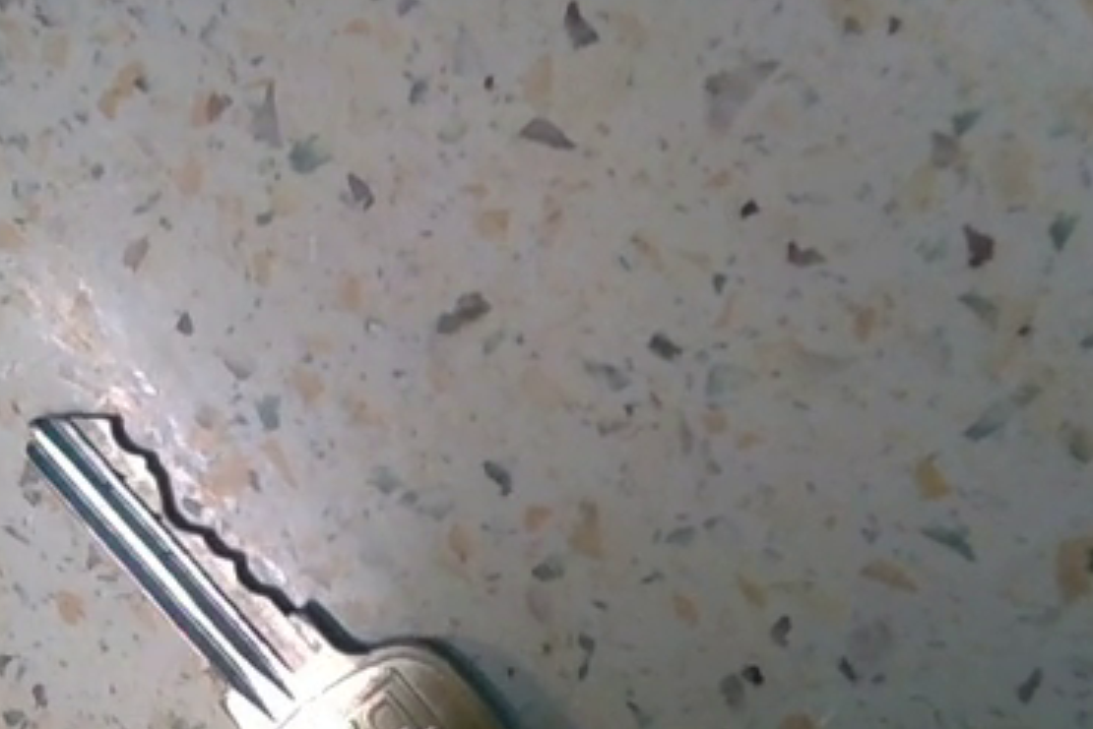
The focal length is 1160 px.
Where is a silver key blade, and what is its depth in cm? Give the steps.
Position in the image: (72, 447)
Edge pixels: (53, 417), (291, 692)
Size in pixels = sqrt((291 - 53)**2 + (692 - 417)**2) = 364 px
Actual size ~ 3.1 cm
Depth = focal length * actual size / size in pixels = 1160 * 3.1 / 364 = 9.9 cm
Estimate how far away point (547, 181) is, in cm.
8.4
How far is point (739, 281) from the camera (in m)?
0.082
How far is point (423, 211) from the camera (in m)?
0.087
